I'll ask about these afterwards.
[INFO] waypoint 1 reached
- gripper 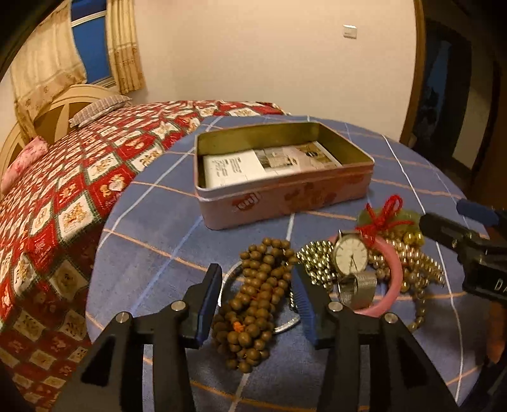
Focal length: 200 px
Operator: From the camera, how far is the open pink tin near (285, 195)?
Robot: roughly 7.0 inches
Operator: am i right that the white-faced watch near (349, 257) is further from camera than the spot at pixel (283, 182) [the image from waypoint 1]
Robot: no
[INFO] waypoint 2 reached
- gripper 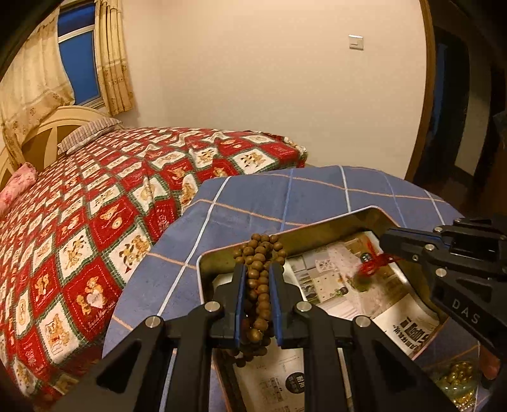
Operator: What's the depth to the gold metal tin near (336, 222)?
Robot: roughly 7.2 inches
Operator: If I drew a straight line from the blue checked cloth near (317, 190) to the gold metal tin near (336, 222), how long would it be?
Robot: roughly 4.1 inches
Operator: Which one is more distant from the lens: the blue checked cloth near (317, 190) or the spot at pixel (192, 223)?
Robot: the blue checked cloth near (317, 190)
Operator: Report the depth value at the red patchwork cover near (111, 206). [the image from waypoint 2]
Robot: roughly 11.0 inches
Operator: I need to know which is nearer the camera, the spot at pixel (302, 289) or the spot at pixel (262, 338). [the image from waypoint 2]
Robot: the spot at pixel (262, 338)
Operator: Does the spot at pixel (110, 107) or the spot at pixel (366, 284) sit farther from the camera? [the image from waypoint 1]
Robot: the spot at pixel (110, 107)
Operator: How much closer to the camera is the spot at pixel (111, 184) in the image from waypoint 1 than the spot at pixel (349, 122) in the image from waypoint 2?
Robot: 29.6 inches
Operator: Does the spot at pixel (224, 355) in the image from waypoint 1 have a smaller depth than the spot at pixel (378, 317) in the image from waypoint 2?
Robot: yes
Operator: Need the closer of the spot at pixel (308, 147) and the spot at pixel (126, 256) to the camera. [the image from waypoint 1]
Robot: the spot at pixel (126, 256)
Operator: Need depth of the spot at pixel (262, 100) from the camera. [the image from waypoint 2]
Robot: roughly 49.7 inches
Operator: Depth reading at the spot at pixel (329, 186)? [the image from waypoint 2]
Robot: roughly 11.2 inches
